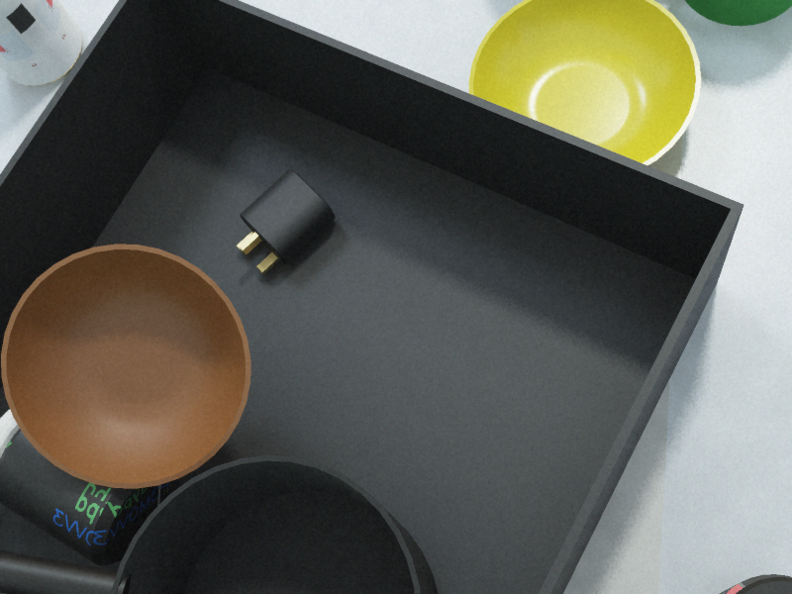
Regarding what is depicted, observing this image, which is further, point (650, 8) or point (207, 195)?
point (207, 195)

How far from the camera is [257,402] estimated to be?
68.2 centimetres

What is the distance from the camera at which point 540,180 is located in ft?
2.117

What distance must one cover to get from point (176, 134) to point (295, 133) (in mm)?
90

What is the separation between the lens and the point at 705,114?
2.290ft

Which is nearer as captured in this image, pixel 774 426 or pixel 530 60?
pixel 774 426

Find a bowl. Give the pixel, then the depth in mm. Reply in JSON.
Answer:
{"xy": [126, 366], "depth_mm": 630}

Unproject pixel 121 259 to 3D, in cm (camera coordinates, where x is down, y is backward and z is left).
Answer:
(-2.1, -59.9, 15.8)

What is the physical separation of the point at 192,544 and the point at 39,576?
0.098m

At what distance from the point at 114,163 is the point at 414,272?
22.2 cm

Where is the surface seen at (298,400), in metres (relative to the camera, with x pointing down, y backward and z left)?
(0.067, -0.678, 0.063)

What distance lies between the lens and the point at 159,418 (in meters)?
0.632

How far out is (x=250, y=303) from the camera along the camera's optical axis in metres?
0.706

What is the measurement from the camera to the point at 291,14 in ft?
2.563

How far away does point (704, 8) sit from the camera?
28.08 inches

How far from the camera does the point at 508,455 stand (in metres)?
0.643

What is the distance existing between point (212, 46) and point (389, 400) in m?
0.278

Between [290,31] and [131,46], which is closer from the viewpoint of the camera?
[290,31]
